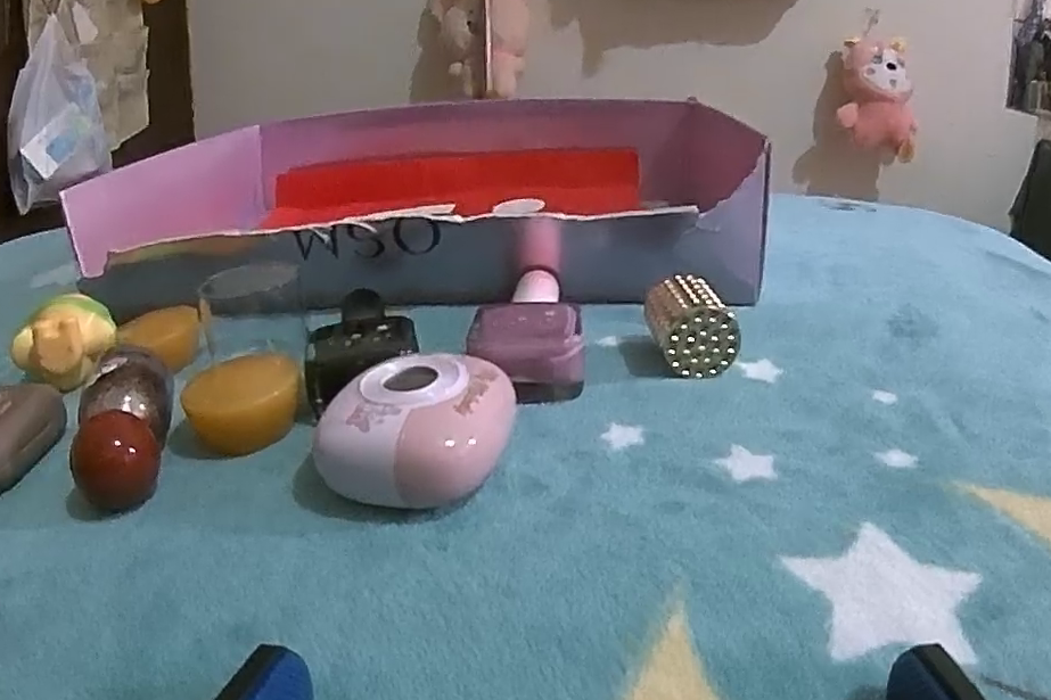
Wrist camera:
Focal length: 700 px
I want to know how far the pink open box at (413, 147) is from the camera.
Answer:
17.1 in
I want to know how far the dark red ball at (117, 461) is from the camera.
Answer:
5.8 in
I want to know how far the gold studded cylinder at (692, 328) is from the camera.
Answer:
8.3 in
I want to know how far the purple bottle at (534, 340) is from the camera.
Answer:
7.9 in
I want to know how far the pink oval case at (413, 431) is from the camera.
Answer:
5.9 in
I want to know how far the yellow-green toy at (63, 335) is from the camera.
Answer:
8.0 in
